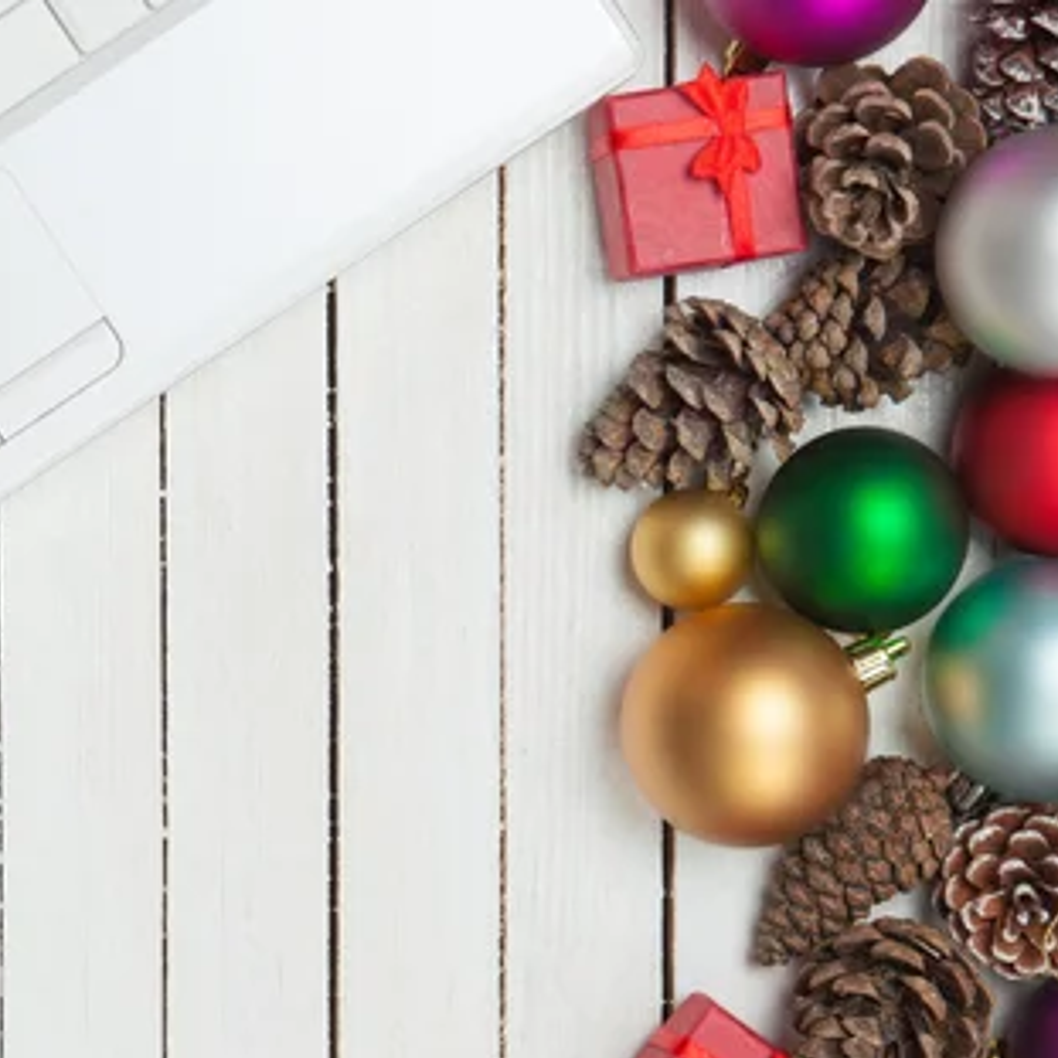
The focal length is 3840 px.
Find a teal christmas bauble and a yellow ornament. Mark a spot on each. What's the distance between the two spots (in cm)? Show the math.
Teal christmas bauble: pixel (1042, 682), depth ≈ 86.7 cm
Yellow ornament: pixel (750, 722), depth ≈ 86.2 cm
Difference in the image plane ≈ 6.7 cm
Depth difference = 86.7 − 86.2 = 0.5 cm
Straight-line distance = √(difference in the image plane² + depth difference²) = √(6.7² + 0.5²) = 6.7 cm
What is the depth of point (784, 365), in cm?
88.5
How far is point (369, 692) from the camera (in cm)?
91.2
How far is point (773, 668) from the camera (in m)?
0.86
